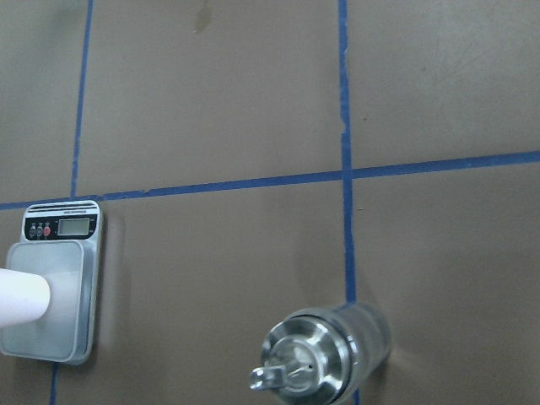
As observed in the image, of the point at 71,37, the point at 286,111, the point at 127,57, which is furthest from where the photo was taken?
the point at 71,37

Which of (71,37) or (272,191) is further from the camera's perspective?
(71,37)

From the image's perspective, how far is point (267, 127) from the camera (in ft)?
1.481

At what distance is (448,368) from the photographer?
339 mm

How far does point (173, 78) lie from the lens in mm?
520

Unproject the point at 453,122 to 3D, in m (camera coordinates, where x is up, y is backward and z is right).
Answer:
(0.075, -0.372, 0.174)

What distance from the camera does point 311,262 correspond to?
40.3 centimetres

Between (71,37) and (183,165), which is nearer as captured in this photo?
(183,165)

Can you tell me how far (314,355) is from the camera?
21.6 cm

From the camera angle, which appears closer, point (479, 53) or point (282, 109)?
point (479, 53)

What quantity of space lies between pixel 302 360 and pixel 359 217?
20.3 cm

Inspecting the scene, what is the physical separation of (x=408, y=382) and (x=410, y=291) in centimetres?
8.0

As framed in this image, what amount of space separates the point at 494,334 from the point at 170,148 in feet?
1.325

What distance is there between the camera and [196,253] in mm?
459

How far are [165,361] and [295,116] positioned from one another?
0.318 metres

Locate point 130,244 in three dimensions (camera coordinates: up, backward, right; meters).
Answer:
(-0.055, -0.499, -0.180)

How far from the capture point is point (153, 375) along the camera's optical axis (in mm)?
452

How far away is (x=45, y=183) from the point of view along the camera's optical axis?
1.919ft

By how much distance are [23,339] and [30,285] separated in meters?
0.086

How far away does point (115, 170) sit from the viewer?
1.747 ft

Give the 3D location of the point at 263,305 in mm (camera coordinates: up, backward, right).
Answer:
(-110, -415, -8)

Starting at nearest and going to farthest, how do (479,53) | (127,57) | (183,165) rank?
(479,53) < (183,165) < (127,57)

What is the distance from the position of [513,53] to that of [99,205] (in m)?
0.495
